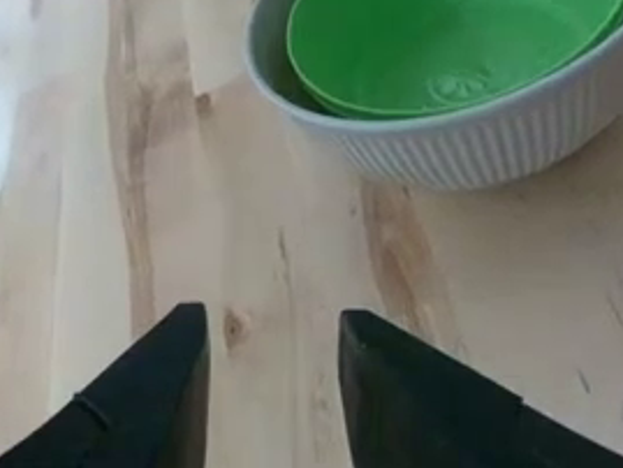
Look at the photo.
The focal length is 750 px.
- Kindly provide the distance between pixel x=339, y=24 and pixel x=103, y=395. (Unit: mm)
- 278 mm
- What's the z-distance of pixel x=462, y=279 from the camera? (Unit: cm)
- 28.6 cm
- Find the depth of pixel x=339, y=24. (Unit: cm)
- 32.9 cm
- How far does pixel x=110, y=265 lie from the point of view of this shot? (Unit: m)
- 0.361 m
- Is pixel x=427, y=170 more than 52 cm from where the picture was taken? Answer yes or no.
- no
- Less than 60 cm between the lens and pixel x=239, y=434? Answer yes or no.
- yes
